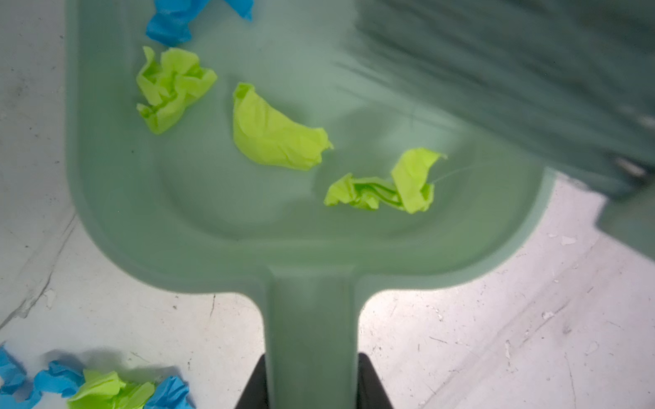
Q: Which sits in front relative to the camera, the spot at (371, 354) or the spot at (116, 49)?
A: The spot at (116, 49).
Q: Is the spot at (31, 74) nearer than 0.3 m to the camera or not?
A: Yes.
Q: How much further away from here is the spot at (549, 349) than the spot at (354, 358)?
A: About 0.115 m.
Q: Distance of the spot at (173, 54) from the lens?
A: About 0.091 m.
Q: If you measured straight from the spot at (371, 354) to the spot at (31, 74) with a ruler, what would you get?
A: About 0.244 m.
Q: Looking at this photo, what's the depth of the spot at (391, 312)?
A: About 0.177 m.
Q: If you stretched a string from the spot at (549, 349) straight to the spot at (173, 54), how long would it be?
A: About 0.259 m.
